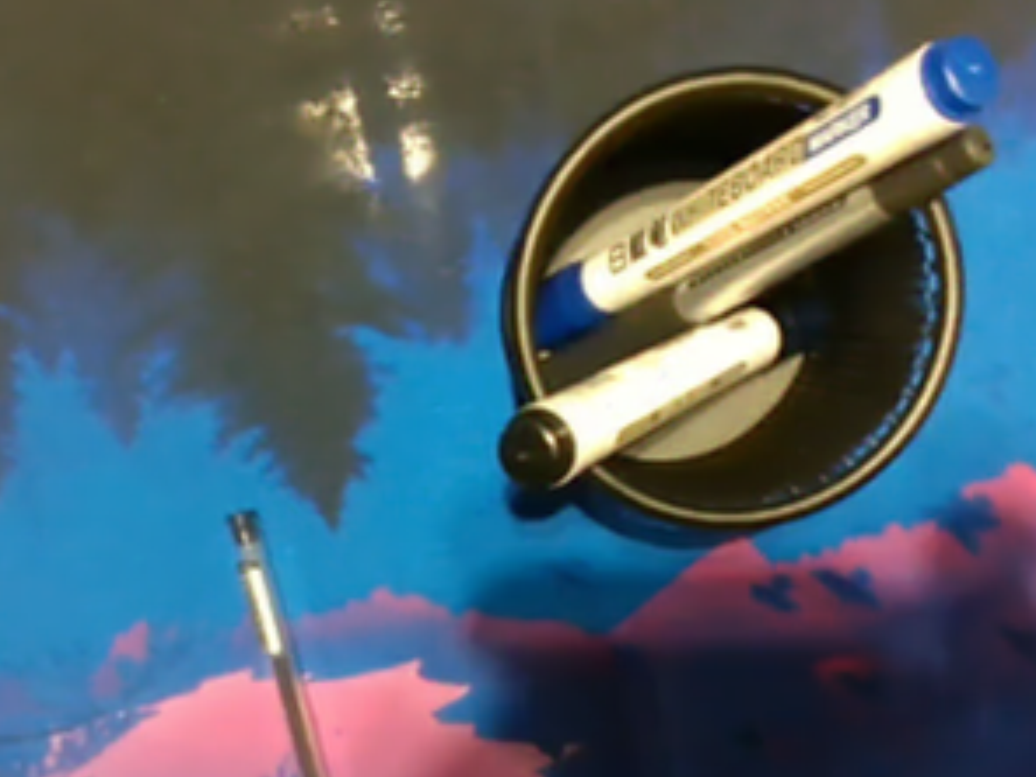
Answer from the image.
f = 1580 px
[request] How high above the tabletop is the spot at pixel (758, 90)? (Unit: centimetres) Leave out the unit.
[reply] 9.2
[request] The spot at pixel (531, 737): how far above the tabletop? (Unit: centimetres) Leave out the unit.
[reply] 0.0
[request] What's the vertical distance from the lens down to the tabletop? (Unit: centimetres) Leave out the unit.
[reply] 41.7
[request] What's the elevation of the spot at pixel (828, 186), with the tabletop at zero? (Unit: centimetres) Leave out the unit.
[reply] 10.4
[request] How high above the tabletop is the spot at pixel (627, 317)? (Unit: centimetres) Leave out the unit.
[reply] 4.2
